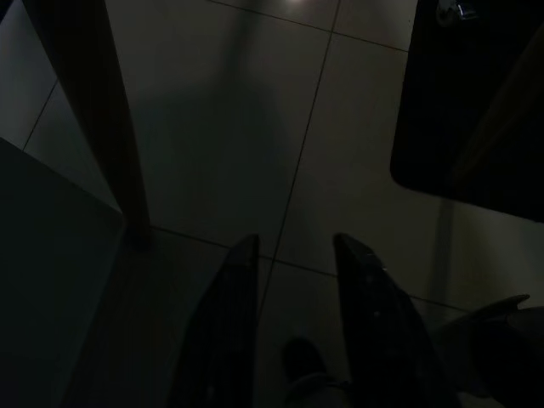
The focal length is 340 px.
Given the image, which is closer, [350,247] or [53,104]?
[350,247]

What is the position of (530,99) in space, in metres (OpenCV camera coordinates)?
(0.350, -0.142, 0.455)

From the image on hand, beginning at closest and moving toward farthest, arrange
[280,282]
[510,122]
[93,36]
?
[93,36], [510,122], [280,282]

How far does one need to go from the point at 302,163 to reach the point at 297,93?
169 millimetres

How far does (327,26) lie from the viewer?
803mm

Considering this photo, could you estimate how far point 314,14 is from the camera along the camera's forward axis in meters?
0.81

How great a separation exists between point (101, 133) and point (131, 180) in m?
0.10

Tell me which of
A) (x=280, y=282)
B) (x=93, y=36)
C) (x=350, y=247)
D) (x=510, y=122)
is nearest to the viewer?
(x=350, y=247)

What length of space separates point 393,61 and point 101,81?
0.70m

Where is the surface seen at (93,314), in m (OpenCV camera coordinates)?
(-0.304, 0.186, 0.574)

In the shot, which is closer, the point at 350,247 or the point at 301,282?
the point at 350,247

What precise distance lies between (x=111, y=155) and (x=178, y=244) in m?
0.30

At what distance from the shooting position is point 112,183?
40.6cm

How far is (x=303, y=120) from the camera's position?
73.6 centimetres

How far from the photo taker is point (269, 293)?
62.9 cm

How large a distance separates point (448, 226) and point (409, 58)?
402mm

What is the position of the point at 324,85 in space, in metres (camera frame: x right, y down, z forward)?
(0.117, -0.269, 0.764)

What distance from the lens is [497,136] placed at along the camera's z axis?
1.762 ft

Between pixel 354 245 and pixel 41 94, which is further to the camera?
pixel 41 94

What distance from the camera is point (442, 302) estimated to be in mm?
649

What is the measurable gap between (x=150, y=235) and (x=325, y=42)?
0.59 m

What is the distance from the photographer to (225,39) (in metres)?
0.79

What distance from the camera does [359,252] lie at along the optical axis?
0.287 ft
